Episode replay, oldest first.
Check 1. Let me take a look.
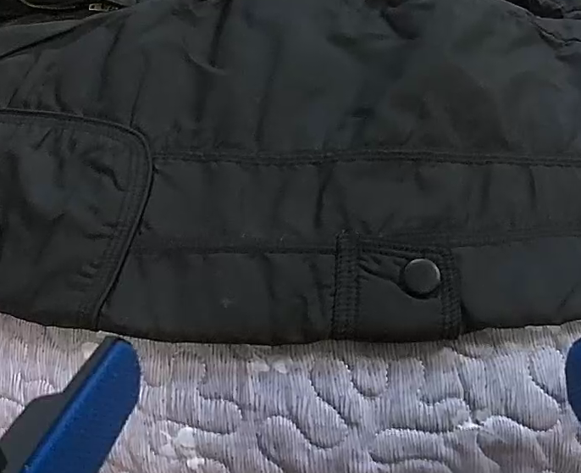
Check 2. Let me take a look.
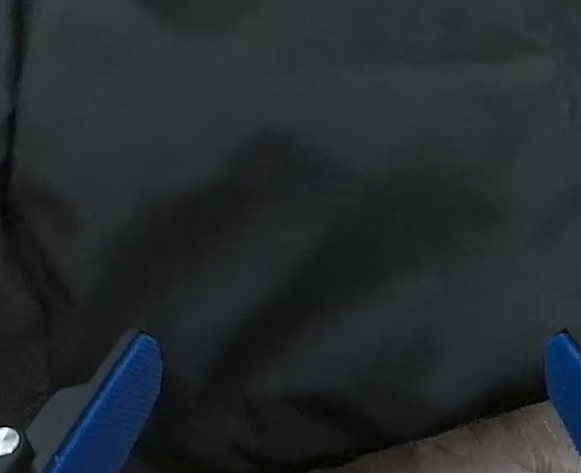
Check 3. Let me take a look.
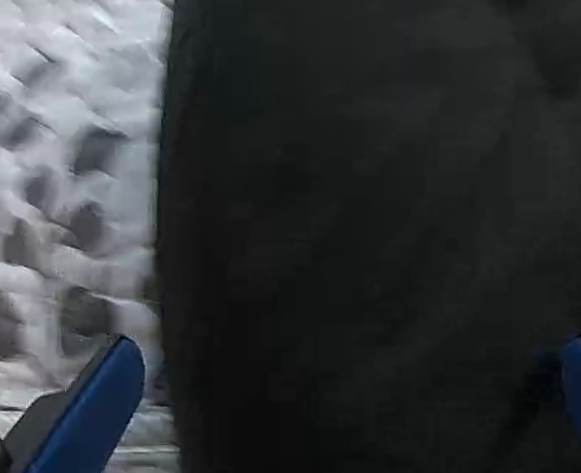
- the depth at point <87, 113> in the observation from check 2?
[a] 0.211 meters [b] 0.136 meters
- b
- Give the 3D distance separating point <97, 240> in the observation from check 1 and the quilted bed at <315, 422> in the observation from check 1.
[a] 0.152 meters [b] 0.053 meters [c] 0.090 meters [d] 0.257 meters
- a
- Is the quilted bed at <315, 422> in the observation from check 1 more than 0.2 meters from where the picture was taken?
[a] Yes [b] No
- a
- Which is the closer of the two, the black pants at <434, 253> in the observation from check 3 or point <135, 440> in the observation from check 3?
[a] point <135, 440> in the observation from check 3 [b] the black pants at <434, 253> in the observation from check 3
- b
